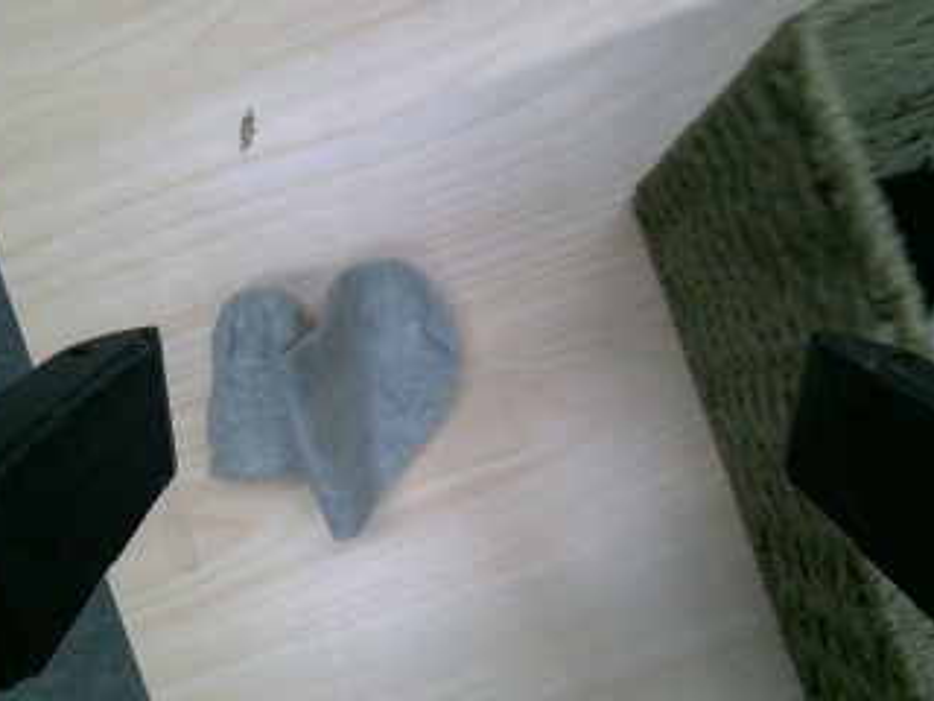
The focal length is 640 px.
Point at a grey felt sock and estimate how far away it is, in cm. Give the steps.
Location: (354, 387)
Edges: (272, 473), (389, 260)
Size in the image = √((389 − 272)² + (473 − 260)²) = 243 px
Real size ≈ 8.8 cm
Depth = focal length × real size ÷ size in the image = 640 × 8.8 ÷ 243 = 23.2 cm
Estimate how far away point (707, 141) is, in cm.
16.7
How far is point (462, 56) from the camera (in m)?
0.242
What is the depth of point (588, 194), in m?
0.240
